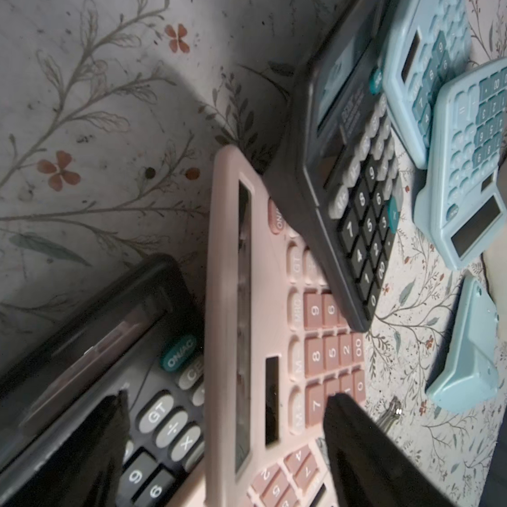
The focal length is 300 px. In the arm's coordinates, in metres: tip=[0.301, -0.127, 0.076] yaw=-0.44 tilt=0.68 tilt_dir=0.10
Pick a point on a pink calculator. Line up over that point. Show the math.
Pink calculator: pixel (257, 332)
Spot straight below the gripper: (221, 408)
Error right in the picture ≈ 0.027 m
Error up in the picture ≈ 0.011 m
Picture right, in the arm's axes = (cos(yaw), sin(yaw)) = (cos(-0.44), sin(-0.44)) = (0.905, -0.426)
Picture up, in the arm's axes = (-sin(yaw), cos(yaw)) = (0.426, 0.905)
Move = error right × picture right + error up × picture up = 0.027 × (0.905, -0.426) + 0.011 × (0.426, 0.905) = (0.029, -0.002) m
Goal = tip + move = (0.301, -0.127) + (0.029, -0.002) = (0.330, -0.129) m
Distance to move = √(0.029² + (-0.002)²) = 0.029 m
Lined up to begin with (within 0.02 m)? 0.029 ≥ 0.02, so no
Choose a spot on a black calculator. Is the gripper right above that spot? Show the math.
Black calculator: pixel (159, 435)
Spot straight below the gripper: (221, 408)
Error right in the picture ≈ -0.004 m
Error up in the picture ≈ -0.035 m
Picture right, in the arm's axes = (cos(yaw), sin(yaw)) = (cos(-0.44), sin(-0.44)) = (0.905, -0.426)
Picture up, in the arm's axes = (-sin(yaw), cos(yaw)) = (0.426, 0.905)
Move = error right × picture right + error up × picture up = -0.004 × (0.905, -0.426) + (-0.035) × (0.426, 0.905) = (-0.019, -0.030) m
Goal = tip + move = (0.301, -0.127) + (-0.019, -0.030) = (0.282, -0.157) m
Distance to move = √((-0.019)² + (-0.030)²) = 0.036 m
Lined up (within 0.02 m)? 0.036 ≥ 0.02, so no
